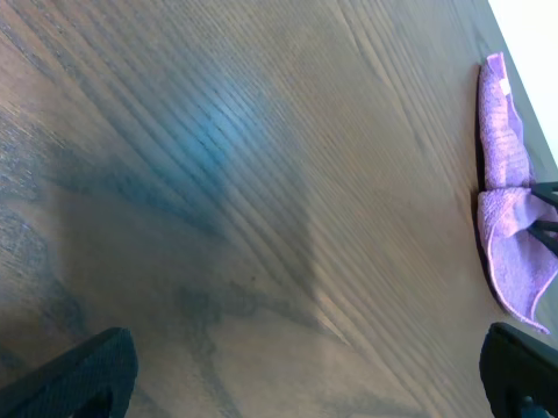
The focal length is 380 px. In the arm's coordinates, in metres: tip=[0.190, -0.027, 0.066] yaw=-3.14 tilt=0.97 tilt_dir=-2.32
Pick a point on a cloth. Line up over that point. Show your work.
Cloth: at (508, 256)
Going straight down, the gripper lands at: (157, 318)
Error right in the picture: about 0.381 m
Error up in the picture: about 0.046 m
Picture right, in the arm's axes = (cos(yaw), sin(yaw)) = (cos(-3.14), sin(-3.14)) = (-1.000, -0.002)
Picture up, in the arm's axes = (-sin(yaw), cos(yaw)) = (0.002, -1.000)
Move = error right * picture right + error up * picture up = 0.381 * (-1.000, -0.002) + 0.046 * (0.002, -1.000) = (-0.381, -0.047) m
Target = tip + move = (0.190, -0.027) + (-0.381, -0.047) = (-0.191, -0.074) m
Length of the move = sqrt((-0.381)^2 + (-0.047)^2) = 0.384 m
Lined up before the move (within 0.02 m)? 0.384 >= 0.02, so no
